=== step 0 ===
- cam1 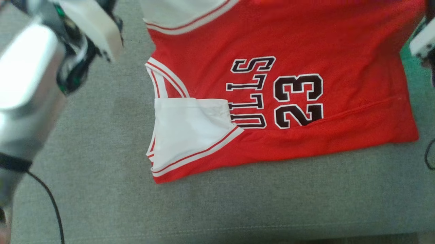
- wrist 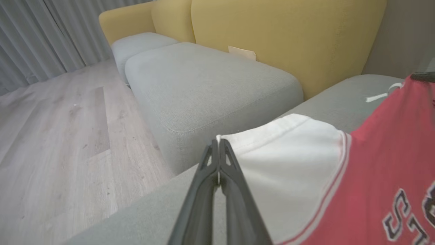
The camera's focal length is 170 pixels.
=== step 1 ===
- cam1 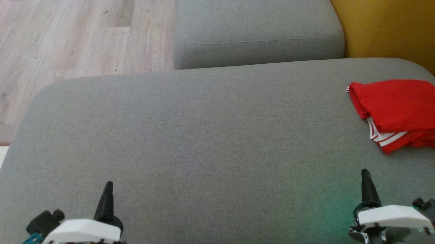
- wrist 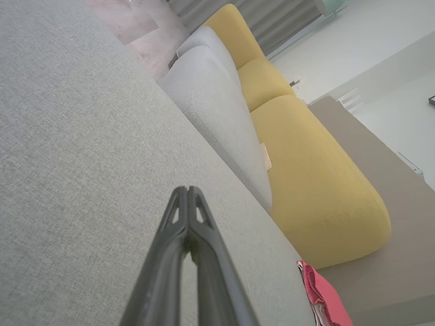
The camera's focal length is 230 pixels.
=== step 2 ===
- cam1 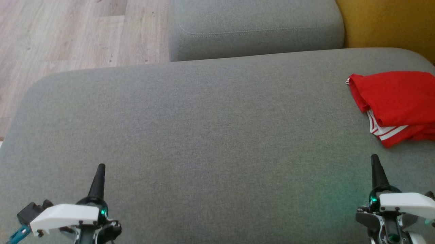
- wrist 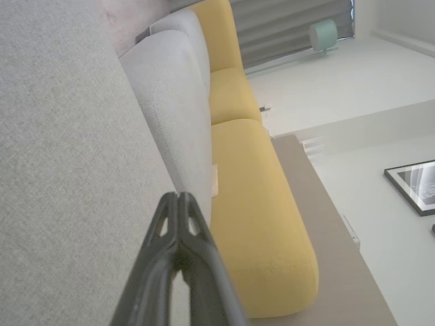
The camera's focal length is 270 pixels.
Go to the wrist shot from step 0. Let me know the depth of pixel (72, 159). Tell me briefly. 95.3 centimeters from the camera.
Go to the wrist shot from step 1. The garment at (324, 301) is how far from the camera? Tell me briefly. I'd estimate 52.1 centimeters.
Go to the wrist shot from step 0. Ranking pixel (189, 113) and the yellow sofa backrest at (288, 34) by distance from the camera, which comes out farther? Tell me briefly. The yellow sofa backrest at (288, 34), I'd say.
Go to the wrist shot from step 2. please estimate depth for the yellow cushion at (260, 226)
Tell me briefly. Somewhere near 99.7 centimeters.
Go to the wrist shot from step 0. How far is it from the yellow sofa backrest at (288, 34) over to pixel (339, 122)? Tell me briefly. Straight line: 47.2 centimeters.
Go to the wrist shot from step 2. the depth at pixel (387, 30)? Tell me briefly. 345.4 centimeters, roughly.
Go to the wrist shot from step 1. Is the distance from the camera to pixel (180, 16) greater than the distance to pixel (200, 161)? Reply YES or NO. YES
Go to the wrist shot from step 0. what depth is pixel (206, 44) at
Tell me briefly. The depth is 123.8 centimeters.
